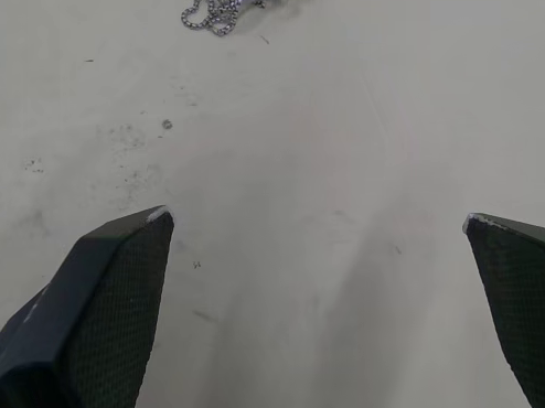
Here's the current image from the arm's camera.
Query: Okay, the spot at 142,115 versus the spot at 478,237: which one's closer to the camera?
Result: The spot at 478,237
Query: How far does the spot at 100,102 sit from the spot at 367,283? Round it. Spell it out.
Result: Eleven centimetres
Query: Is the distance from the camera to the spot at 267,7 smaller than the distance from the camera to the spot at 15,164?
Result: No
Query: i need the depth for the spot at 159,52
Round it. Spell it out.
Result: Sixteen centimetres
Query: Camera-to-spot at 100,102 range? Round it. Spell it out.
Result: Fifteen centimetres
